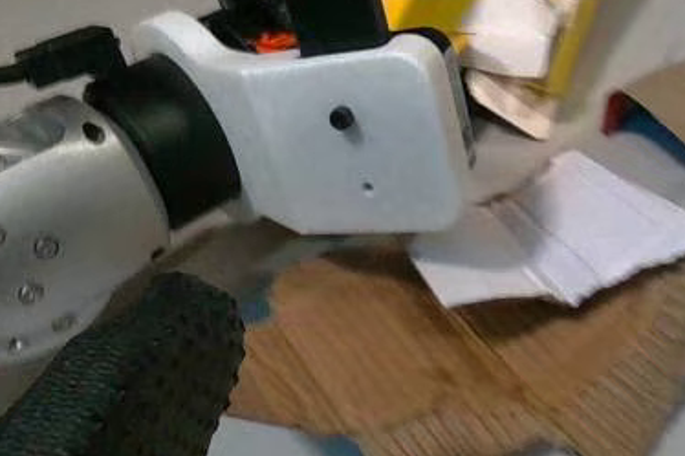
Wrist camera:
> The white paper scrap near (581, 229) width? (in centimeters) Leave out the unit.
6.0
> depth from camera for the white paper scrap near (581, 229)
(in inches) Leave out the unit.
7.6
